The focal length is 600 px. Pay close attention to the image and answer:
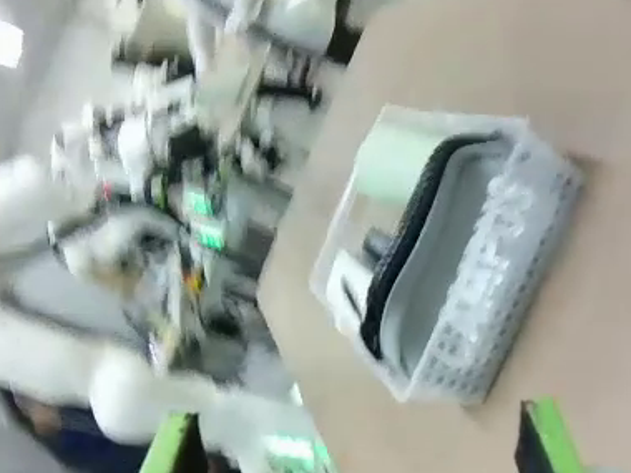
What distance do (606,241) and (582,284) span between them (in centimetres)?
3.4

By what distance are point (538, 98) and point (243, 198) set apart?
198.3cm

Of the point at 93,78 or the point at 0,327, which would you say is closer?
the point at 0,327

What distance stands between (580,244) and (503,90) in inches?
8.62

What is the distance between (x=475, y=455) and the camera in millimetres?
419

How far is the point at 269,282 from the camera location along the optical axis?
108.5 centimetres

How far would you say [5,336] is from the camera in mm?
872

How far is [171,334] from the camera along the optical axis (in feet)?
8.71

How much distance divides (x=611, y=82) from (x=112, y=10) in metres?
5.59

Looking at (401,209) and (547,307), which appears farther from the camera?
(401,209)

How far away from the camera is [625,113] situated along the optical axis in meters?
0.39

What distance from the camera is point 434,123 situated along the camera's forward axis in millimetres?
562

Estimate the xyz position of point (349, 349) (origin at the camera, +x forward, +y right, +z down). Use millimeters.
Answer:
(688, 39, 131)

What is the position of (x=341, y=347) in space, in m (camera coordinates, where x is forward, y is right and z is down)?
(0.709, 0.030, 0.133)

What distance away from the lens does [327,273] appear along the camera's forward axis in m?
0.67

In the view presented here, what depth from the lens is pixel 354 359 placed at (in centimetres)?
66.7

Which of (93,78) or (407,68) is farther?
(93,78)

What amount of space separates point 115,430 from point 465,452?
63.6 cm

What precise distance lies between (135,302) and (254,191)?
1.05 m

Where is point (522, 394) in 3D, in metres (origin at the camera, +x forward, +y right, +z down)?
(0.395, 0.144, 0.111)

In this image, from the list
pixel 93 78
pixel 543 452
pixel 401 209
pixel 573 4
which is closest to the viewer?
pixel 543 452

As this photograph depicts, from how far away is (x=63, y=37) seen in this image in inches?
201.80

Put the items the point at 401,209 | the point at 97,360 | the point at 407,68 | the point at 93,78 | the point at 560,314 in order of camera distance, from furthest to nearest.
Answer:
1. the point at 93,78
2. the point at 97,360
3. the point at 407,68
4. the point at 401,209
5. the point at 560,314
